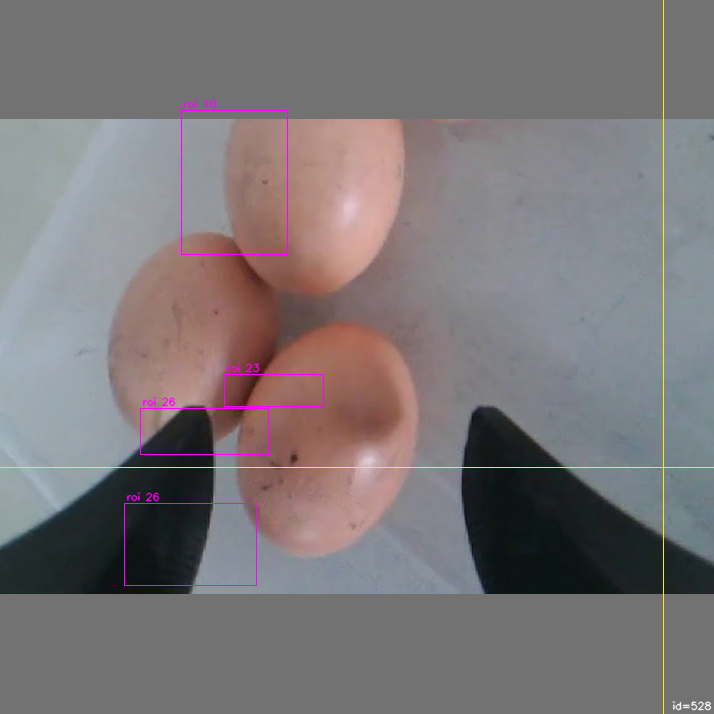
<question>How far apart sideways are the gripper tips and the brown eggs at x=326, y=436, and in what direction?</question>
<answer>Best guess: 0.3 centimetres left.</answer>
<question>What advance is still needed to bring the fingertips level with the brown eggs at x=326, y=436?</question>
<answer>1.1 centimetres along the approach axis.</answer>
